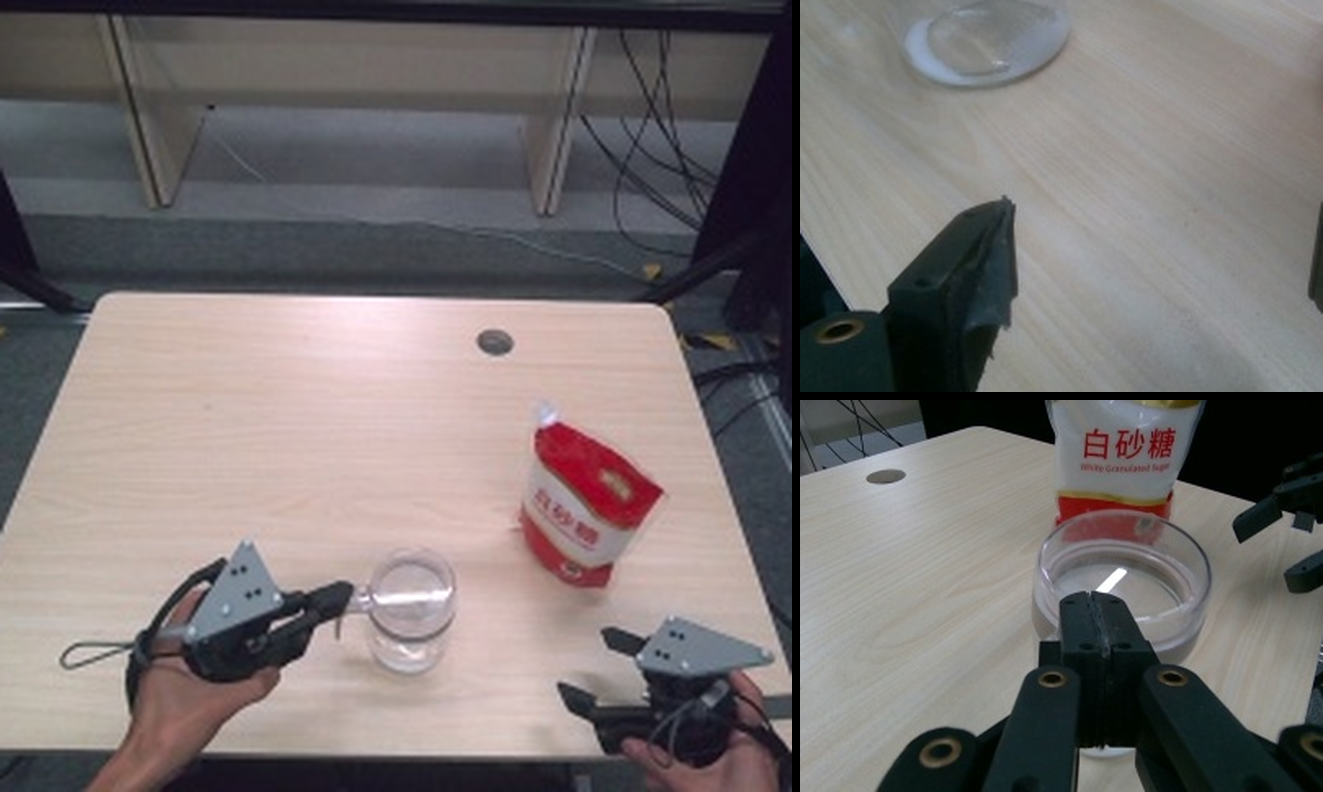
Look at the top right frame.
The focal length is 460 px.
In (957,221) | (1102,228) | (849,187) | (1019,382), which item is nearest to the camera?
(957,221)

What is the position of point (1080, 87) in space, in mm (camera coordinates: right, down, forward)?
(9, -47, 201)

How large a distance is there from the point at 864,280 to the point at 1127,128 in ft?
0.357

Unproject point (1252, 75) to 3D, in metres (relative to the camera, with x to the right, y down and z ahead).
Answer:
(0.083, -0.053, 0.192)

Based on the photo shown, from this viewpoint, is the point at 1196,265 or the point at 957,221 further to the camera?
the point at 1196,265

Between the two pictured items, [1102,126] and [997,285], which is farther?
[1102,126]

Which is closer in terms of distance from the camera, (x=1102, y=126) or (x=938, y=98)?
(x=1102, y=126)

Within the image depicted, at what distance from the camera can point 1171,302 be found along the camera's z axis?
140mm

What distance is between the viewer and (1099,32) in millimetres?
221

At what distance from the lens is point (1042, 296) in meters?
0.148

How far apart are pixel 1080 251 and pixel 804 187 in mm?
110

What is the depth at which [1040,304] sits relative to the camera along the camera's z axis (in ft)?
0.481

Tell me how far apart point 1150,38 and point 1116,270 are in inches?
4.73

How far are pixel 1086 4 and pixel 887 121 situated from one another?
11.3 centimetres

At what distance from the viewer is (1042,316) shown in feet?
0.473

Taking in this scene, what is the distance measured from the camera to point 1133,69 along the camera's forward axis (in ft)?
0.669

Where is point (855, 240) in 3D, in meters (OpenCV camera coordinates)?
(-0.071, 0.016, 0.171)

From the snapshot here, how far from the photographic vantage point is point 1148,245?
15.3 cm

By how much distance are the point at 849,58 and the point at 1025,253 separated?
14.3cm

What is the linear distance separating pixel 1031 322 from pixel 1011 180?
0.056 meters

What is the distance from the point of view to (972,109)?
0.662 ft

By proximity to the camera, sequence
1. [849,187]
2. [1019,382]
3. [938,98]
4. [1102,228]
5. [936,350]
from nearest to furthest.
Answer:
[936,350] → [1019,382] → [1102,228] → [849,187] → [938,98]

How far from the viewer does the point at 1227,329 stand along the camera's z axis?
13.3cm
